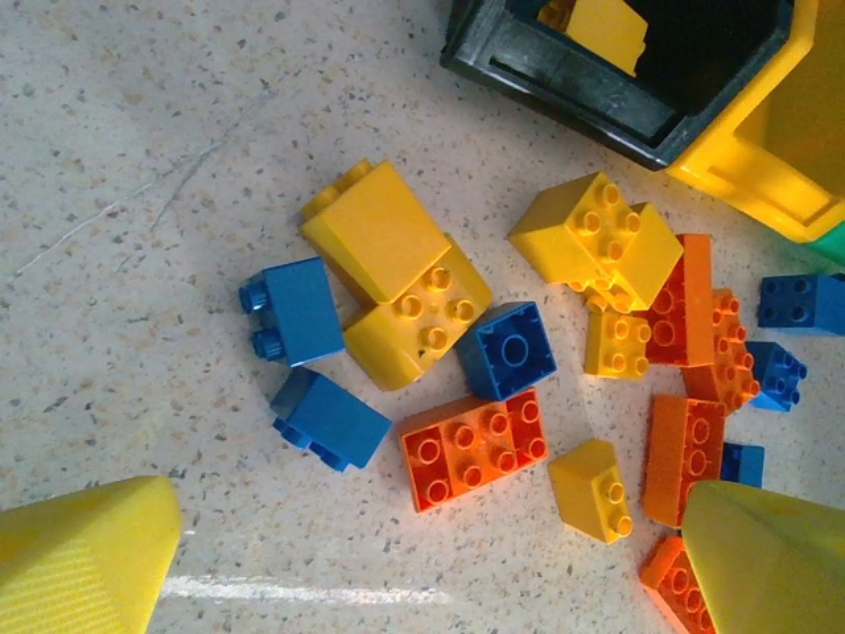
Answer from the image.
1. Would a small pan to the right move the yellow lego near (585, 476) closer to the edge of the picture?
no
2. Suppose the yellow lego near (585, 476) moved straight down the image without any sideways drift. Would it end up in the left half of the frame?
no
